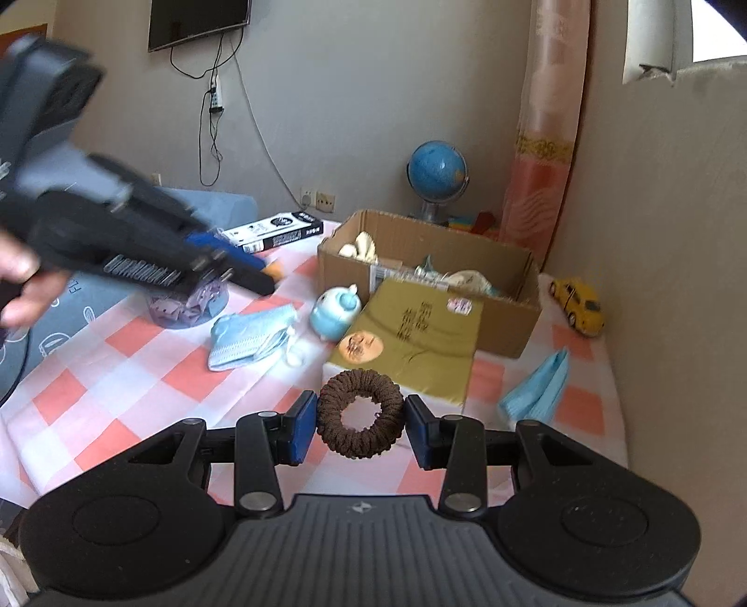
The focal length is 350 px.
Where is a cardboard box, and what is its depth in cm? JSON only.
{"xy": [509, 319], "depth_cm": 30.6}
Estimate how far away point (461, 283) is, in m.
0.37
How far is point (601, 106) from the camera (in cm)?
49.3
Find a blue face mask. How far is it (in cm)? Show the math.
Pixel: (242, 338)
Edge pixels: (247, 314), (257, 361)
Size in the image = sqrt((257 - 247)^2 + (361 - 314)^2) = 48 px
True size ≈ 4.2 cm
Distance from the camera = focal length * true size / size in the image = 350 * 4.2 / 48 = 30.6 cm
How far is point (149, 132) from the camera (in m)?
1.53
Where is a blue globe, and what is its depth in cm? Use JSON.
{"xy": [437, 169], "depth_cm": 102.5}
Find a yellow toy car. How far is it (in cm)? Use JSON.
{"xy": [579, 302], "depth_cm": 37.9}
